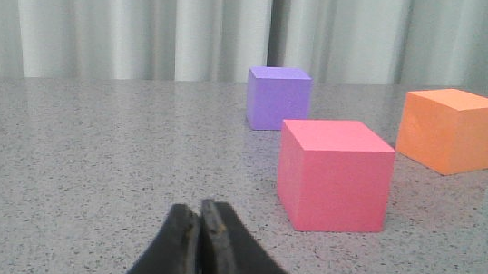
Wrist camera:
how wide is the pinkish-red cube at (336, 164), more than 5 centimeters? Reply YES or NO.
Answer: YES
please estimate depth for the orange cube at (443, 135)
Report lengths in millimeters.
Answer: 399
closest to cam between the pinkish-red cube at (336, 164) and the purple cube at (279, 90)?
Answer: pinkish-red cube
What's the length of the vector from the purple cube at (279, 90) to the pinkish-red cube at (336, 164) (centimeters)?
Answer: 20.5
